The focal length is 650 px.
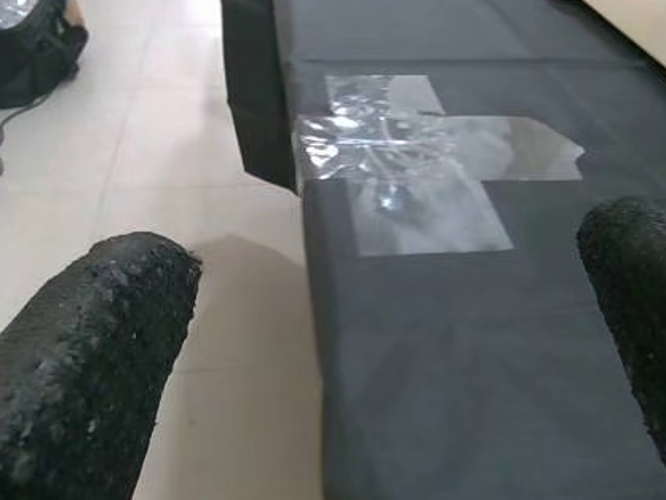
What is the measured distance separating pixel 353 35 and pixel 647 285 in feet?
1.09

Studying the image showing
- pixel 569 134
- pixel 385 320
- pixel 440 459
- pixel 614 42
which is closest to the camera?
pixel 440 459

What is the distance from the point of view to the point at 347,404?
17.7cm

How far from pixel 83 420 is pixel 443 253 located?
169 millimetres

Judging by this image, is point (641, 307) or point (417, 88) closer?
point (641, 307)

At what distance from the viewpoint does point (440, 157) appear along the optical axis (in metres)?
0.28

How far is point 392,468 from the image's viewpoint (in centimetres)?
16.0

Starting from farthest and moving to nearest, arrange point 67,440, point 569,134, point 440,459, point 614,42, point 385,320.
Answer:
point 614,42, point 569,134, point 385,320, point 440,459, point 67,440

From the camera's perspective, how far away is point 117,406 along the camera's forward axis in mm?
78

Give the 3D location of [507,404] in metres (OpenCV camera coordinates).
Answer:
(0.046, 0.040, 0.174)

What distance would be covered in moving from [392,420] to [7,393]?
0.394ft

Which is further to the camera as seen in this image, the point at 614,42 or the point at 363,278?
the point at 614,42

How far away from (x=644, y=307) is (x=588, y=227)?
0.84 inches

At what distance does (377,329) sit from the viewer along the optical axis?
0.20 metres

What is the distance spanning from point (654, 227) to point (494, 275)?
0.13m

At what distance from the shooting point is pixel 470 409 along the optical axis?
17.3 cm

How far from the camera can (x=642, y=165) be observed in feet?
0.92

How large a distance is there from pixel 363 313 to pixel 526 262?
6.2 cm

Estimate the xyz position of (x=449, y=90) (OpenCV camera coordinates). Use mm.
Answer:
(61, -82, 330)

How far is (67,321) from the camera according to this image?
0.07 metres

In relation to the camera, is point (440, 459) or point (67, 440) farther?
point (440, 459)

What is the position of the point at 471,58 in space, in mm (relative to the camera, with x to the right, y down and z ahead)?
(80, -109, 364)

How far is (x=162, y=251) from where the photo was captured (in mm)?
97
